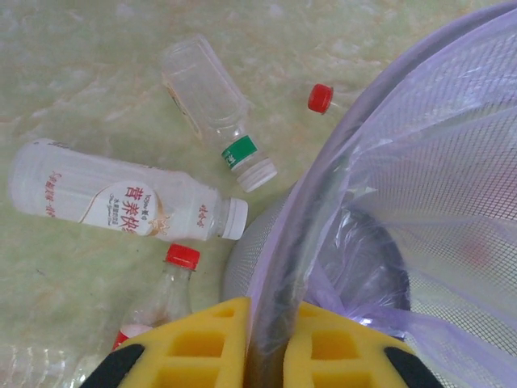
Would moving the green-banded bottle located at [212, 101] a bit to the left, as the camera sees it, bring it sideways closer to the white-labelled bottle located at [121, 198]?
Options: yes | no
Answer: yes
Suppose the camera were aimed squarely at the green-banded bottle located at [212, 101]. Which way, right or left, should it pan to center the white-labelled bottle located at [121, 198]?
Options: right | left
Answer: left
